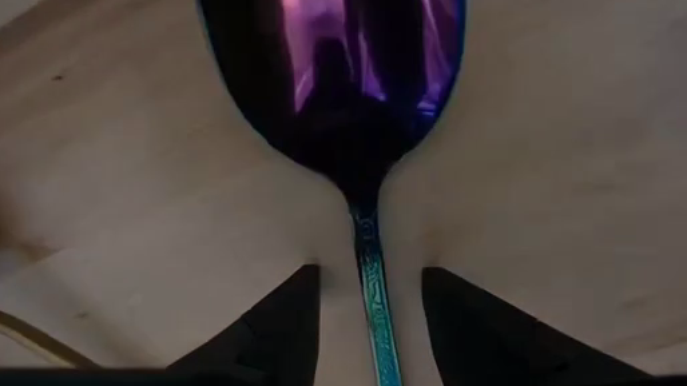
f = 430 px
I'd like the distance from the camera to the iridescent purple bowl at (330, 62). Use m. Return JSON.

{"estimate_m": 0.081}

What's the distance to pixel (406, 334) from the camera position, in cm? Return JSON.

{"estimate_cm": 11.4}

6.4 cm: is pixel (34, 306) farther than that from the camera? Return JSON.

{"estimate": true}

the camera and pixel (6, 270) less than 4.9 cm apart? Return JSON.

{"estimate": false}

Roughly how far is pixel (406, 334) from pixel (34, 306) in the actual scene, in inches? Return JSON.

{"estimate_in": 4.0}

